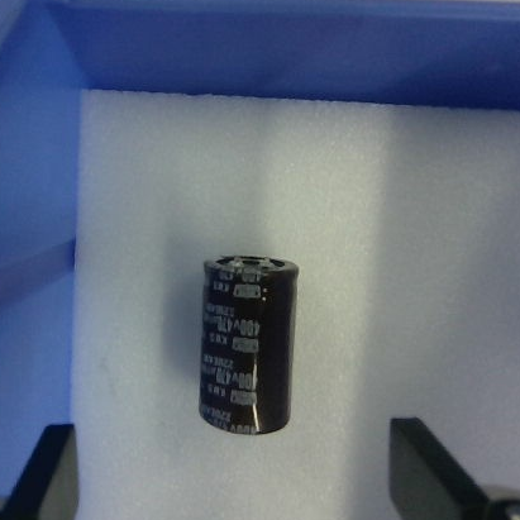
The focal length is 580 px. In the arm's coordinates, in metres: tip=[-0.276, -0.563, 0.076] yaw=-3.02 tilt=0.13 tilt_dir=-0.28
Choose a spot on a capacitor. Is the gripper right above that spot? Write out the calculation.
Capacitor: at (249, 290)
Going straight down, the gripper lands at: (234, 413)
Error right in the image ≈ 0.006 m
Error up in the image ≈ 0.039 m
Image right, in the arm's axes = (cos(yaw), sin(yaw)) = (cos(-3.02), sin(-3.02)) = (-0.993, -0.121)
Image up, in the arm's axes = (-sin(yaw), cos(yaw)) = (0.121, -0.993)
Move = error right × image right + error up × image up = 0.006 × (-0.993, -0.121) + 0.039 × (0.121, -0.993) = (-0.001, -0.039) m
Goal = tip + move = (-0.276, -0.563) + (-0.001, -0.039) = (-0.277, -0.602) m
Distance to move = √((-0.001)² + (-0.039)²) = 0.039 m
Lined up (within 0.02 m)? 0.039 ≥ 0.02, so no
